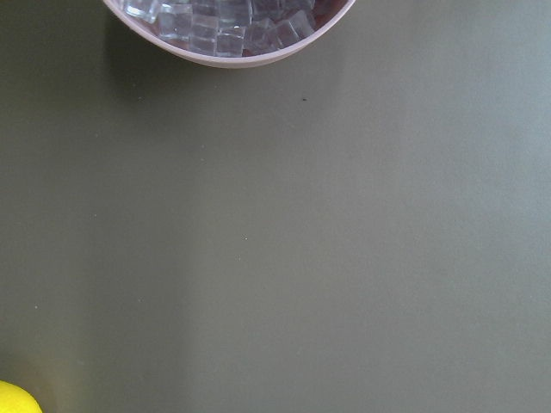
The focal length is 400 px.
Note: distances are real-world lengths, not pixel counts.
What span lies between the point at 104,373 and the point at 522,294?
38.5cm

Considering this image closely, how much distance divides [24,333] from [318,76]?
0.34 metres

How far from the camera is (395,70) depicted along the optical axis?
350mm

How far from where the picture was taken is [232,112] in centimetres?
34.3

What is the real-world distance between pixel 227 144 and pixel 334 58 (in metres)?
0.12

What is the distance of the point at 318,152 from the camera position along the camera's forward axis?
349 millimetres

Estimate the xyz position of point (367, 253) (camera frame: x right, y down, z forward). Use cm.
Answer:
(8.1, 4.3, 35.7)

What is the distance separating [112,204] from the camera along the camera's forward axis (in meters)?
0.34

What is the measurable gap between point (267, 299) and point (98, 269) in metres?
0.15

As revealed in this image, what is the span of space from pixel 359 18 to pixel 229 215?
0.673ft

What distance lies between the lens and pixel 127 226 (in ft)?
1.12

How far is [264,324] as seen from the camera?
13.97 inches

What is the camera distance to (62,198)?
1.108 ft

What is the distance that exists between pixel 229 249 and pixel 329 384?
6.02 inches

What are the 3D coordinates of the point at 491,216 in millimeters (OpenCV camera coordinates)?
(195, 10, 362)

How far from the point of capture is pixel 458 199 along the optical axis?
1.180ft

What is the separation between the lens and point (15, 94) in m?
0.33

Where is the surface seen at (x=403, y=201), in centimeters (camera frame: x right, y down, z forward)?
(11.3, -0.3, 35.7)
